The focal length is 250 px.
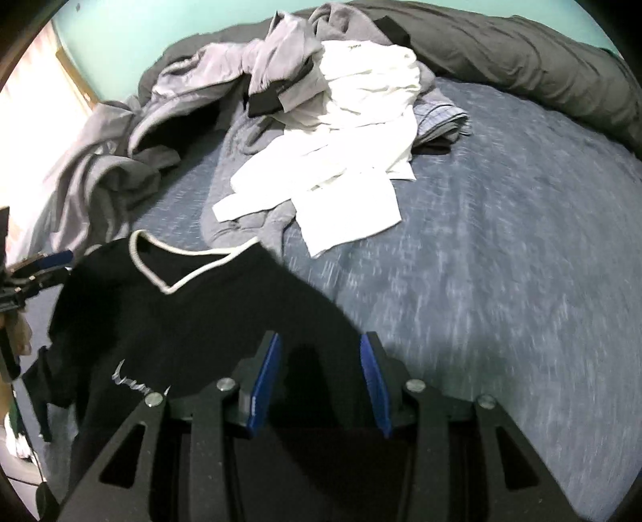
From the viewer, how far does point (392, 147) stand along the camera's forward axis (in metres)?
0.236

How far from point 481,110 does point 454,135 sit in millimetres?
145

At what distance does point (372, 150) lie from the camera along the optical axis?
0.241 meters

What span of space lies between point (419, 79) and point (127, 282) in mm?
459

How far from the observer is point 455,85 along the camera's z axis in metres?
0.326

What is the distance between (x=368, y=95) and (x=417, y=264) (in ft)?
0.712

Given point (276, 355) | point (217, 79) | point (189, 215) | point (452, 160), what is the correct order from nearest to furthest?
point (276, 355), point (452, 160), point (189, 215), point (217, 79)

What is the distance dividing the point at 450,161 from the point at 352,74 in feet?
0.536

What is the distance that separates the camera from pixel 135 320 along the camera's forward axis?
0.652 ft

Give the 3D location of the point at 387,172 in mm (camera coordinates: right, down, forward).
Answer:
(70, -108, 235)

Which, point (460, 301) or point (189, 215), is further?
point (189, 215)

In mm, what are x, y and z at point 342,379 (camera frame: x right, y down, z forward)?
(14, 66, 147)

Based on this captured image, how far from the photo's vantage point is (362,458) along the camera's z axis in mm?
116

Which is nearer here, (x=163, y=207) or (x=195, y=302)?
(x=195, y=302)

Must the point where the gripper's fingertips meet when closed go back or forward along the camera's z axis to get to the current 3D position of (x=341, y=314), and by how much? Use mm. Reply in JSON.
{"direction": "forward", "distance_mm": 42}

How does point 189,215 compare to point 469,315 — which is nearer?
point 469,315

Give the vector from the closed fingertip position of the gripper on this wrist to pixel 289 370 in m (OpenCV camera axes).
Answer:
(-0.021, 0.025, 0.023)

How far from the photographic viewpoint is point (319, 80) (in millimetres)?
231

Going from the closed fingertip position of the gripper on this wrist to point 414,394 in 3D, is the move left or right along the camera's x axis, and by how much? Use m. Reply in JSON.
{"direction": "right", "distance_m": 0.031}

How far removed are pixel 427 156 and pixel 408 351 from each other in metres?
0.223

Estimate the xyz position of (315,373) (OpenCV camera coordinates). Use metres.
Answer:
(-0.003, 0.063, 0.151)

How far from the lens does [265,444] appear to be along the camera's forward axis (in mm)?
129

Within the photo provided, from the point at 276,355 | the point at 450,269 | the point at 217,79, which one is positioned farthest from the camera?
the point at 217,79

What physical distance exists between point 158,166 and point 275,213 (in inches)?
10.60

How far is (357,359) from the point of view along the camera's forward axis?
15.4 centimetres

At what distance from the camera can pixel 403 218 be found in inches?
8.33

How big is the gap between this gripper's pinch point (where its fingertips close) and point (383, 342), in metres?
0.057
